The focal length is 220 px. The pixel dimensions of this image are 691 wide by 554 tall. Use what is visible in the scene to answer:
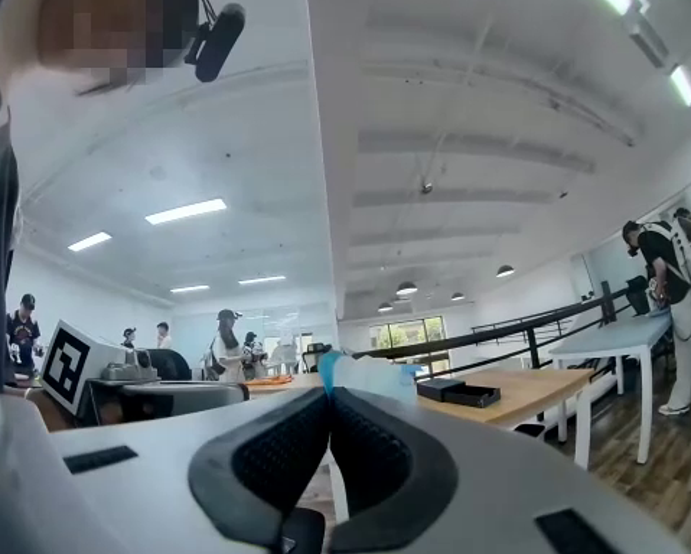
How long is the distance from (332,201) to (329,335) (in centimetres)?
538.1

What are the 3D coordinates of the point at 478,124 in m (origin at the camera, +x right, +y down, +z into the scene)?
(2.013, -2.272, 2.649)

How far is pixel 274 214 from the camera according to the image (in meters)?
4.26

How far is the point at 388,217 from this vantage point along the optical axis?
5032mm

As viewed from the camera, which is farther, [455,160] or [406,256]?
[406,256]

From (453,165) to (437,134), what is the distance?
95.4 cm

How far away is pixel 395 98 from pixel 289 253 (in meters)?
4.62

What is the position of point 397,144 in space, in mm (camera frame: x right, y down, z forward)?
(773, -1916, 2883)

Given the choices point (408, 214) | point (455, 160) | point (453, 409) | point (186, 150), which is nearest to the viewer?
point (453, 409)

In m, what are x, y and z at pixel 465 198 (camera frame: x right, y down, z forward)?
(2.690, -1.757, 4.459)

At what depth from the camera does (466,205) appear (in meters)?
4.89

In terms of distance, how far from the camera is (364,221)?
16.659 feet

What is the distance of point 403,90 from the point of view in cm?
213.2

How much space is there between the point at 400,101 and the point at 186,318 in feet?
23.99

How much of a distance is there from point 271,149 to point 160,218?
1827mm

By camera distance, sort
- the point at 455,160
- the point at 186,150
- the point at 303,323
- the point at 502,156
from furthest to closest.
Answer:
1. the point at 303,323
2. the point at 455,160
3. the point at 502,156
4. the point at 186,150

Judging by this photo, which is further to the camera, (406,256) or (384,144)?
(406,256)

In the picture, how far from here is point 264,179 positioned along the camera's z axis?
331.1 centimetres

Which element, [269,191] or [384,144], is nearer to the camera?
[384,144]

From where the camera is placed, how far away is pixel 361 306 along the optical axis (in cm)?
800.8

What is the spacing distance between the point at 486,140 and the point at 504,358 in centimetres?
334.1

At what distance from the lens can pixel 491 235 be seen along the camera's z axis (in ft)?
20.33

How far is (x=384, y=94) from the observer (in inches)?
85.85
